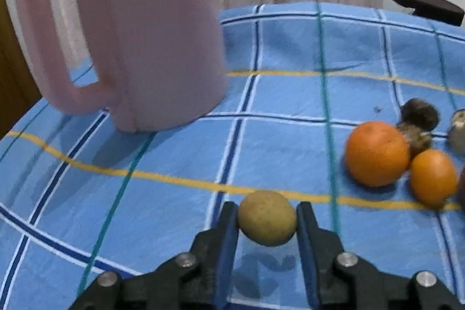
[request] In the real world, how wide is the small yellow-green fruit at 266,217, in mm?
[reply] 25 mm.
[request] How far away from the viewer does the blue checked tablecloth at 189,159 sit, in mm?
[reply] 198 mm.
